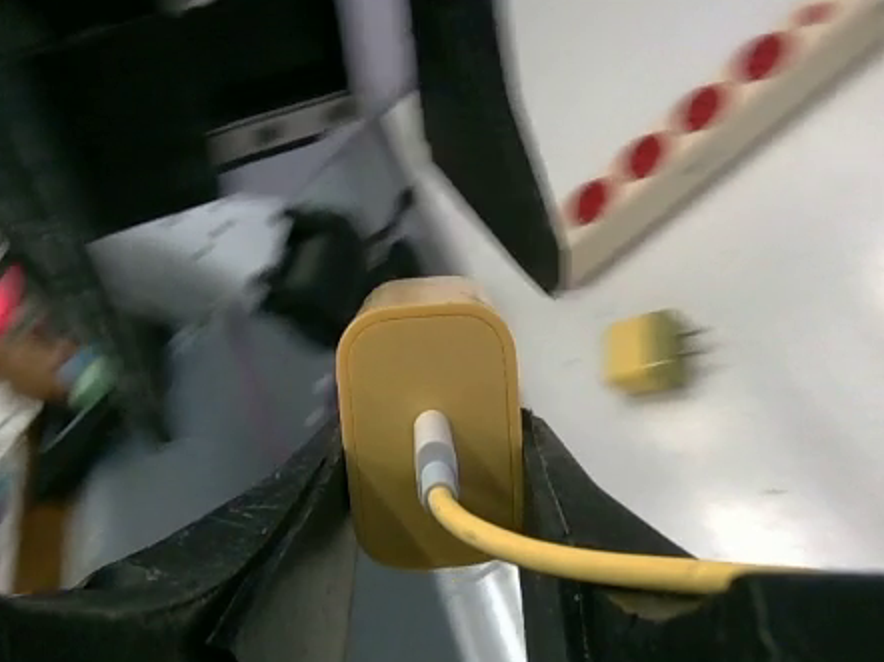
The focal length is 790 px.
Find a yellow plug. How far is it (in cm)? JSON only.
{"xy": [427, 347], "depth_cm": 12.4}
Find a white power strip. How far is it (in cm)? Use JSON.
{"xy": [841, 23], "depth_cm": 44.6}
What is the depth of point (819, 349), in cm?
41.3
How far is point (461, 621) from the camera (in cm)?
49.7
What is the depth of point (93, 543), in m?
0.885
